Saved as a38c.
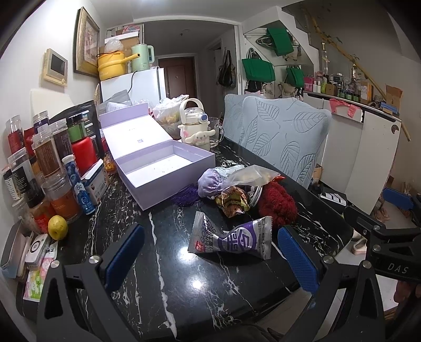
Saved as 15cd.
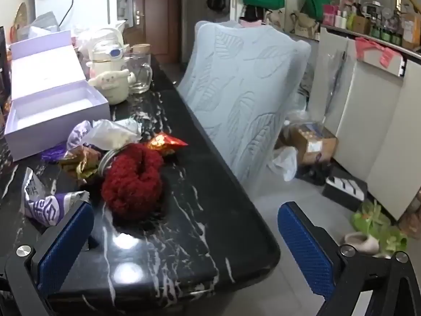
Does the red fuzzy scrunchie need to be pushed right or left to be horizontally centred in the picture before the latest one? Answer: Left.
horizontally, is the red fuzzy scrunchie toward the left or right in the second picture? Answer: Left.
